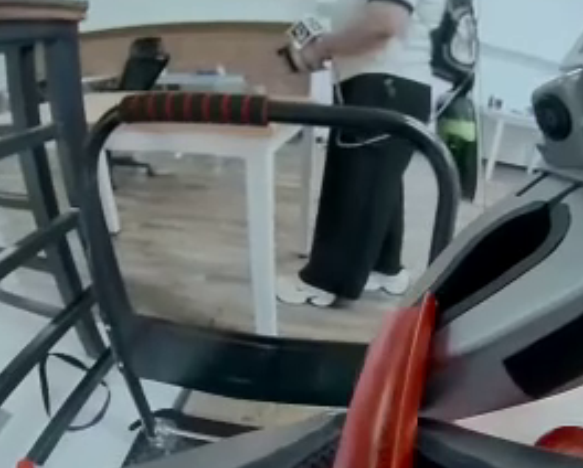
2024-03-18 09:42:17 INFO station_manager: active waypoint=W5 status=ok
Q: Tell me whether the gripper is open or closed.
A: I can't tell for sure, because the gripper's jaws aren't fully visible in this view.
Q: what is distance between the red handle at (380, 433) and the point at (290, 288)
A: In the real scene, the red handle at (380, 433) and the point at (290, 288) are separated by 1.31m, point to point.
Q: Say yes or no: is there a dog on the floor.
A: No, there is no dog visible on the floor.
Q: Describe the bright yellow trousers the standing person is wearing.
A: The standing person's trousers are black, not yellow.
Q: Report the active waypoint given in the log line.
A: The active waypoint is W5.
